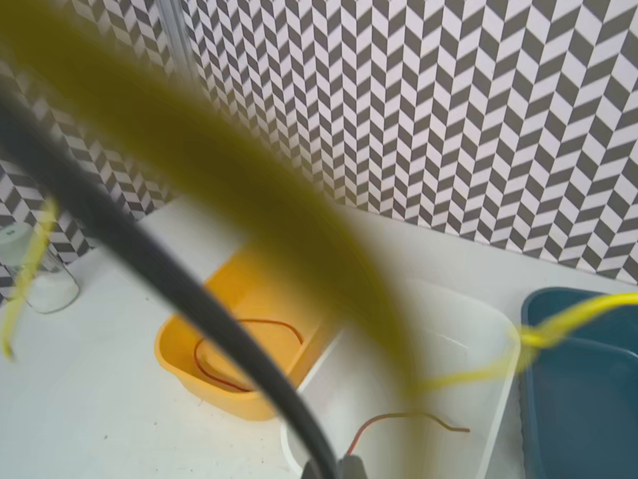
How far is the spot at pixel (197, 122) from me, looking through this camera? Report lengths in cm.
about 10.8 cm
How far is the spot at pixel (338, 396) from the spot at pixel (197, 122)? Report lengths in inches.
about 13.9 in
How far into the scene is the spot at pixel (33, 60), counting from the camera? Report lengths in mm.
about 64 mm
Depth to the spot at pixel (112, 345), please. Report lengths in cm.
about 50.8 cm
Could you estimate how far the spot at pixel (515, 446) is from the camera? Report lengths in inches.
about 13.3 in
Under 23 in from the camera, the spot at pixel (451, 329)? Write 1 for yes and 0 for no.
1
